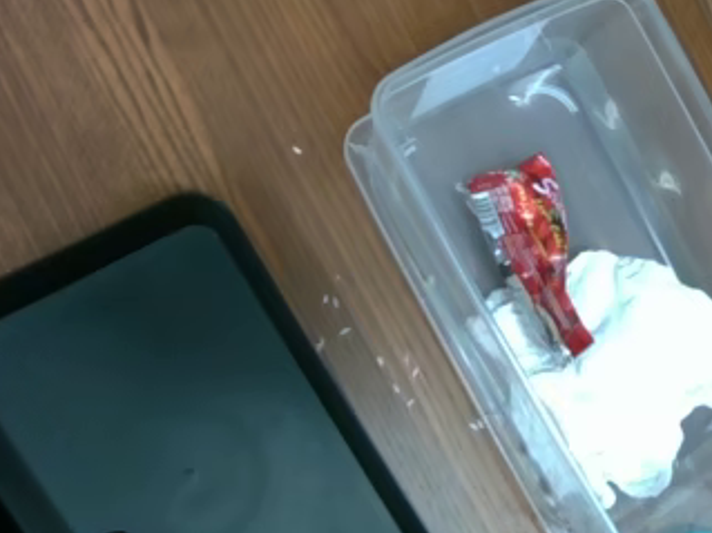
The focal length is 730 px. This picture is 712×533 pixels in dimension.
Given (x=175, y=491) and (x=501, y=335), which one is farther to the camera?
(x=175, y=491)

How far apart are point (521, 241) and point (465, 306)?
0.06m

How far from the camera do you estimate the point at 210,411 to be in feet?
1.43

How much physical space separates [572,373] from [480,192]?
0.13m

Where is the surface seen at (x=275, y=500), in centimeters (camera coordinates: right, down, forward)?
(-4.6, 13.7, 43.3)

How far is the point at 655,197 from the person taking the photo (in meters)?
0.48

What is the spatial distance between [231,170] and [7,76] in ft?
0.41

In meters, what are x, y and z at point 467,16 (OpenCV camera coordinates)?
(0.078, -0.171, 0.503)

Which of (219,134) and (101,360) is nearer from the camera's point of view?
(101,360)

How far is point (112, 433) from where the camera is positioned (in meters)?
0.43

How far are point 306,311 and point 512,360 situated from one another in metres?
0.13

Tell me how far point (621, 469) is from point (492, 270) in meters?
0.16

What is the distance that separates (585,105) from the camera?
19.57 inches

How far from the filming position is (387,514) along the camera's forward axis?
17.31 inches

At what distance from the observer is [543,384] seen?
0.44 m

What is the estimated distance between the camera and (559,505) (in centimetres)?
45.3

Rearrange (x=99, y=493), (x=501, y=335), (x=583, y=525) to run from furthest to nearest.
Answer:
(x=583, y=525)
(x=99, y=493)
(x=501, y=335)

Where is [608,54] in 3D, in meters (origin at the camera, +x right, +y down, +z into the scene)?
(0.163, -0.138, 0.458)

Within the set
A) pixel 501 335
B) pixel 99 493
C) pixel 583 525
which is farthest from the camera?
pixel 583 525

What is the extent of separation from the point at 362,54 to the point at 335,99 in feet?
0.12

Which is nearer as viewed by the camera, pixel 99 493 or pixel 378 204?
pixel 99 493

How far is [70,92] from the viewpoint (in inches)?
17.97

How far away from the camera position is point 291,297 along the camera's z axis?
17.94 inches
